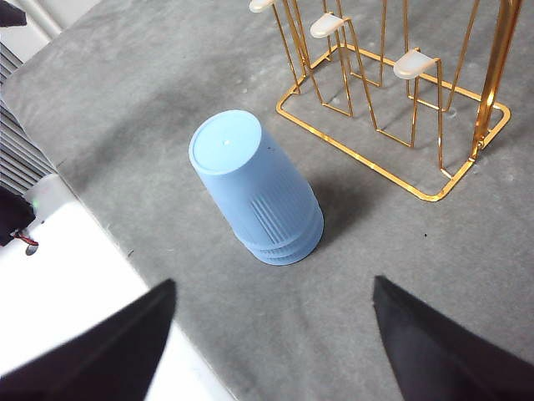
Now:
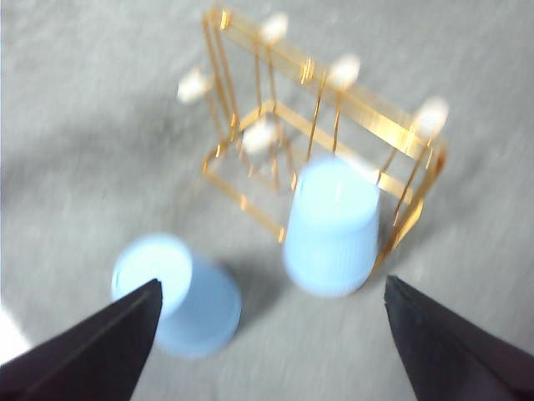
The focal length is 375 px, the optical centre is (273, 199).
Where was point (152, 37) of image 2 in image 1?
[228, 9]
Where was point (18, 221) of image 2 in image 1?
[124, 171]
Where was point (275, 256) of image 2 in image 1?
[353, 173]
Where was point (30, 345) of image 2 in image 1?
[136, 267]
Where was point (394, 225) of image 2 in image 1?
[483, 130]
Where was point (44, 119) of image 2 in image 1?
[142, 90]
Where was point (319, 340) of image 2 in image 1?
[404, 246]
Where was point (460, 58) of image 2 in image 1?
out of view
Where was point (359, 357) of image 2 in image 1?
[450, 259]
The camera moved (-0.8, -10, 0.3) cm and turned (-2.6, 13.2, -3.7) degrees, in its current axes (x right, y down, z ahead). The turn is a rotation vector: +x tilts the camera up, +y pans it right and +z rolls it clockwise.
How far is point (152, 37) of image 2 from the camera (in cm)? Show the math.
Match in image 1: (228, 9)
Lens distortion: small
Corrected for the turn = (228, 9) rotated by (2.6, -13.2, 3.7) degrees = (148, -30)
Parallax in y = -30 - 37 = -67 px
Pixels from centre = -30 - 199 = -229 px
Depth = (focal length * move down - pixels from centre * move ahead) / parallax = (375 * (-10) - (-229) * 0.3) / (-67) = (-3750 - (-68.7)) / (-67) = -3681.3 / (-67) = 54.9 cm
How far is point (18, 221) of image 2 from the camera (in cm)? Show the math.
Match in image 1: (124, 171)
Lens distortion: small
Corrected for the turn = (124, 171) rotated by (2.6, -13.2, 3.7) degrees = (14, 135)
Parallax in y = 135 - 221 = -86 px
Pixels from centre = 135 - 199 = -64 px
Depth = (focal length * move down - pixels from centre * move ahead) / parallax = (375 * (-10) - (-64) * 0.3) / (-86) = (-3750 - (-19.2)) / (-86) = -3730.8 / (-86) = 43.4 cm
